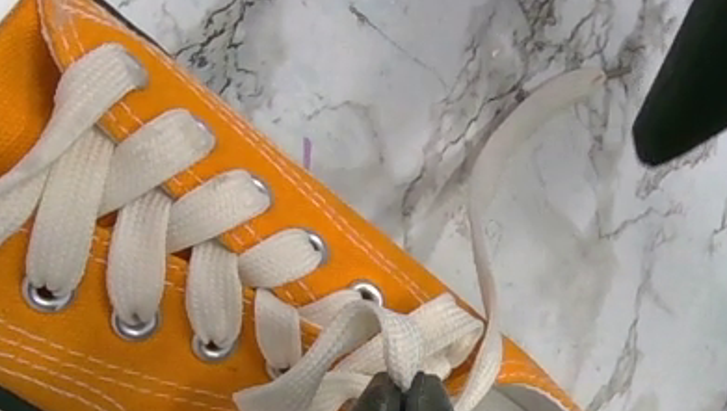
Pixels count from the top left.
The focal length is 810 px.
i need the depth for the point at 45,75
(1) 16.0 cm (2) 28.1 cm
1
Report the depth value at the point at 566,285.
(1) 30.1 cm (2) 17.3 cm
1
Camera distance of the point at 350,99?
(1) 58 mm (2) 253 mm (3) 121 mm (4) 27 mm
2
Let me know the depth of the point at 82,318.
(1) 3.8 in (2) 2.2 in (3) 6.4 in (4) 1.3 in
3
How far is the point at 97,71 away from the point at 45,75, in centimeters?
1.0 cm
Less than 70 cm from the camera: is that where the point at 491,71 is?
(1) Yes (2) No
1
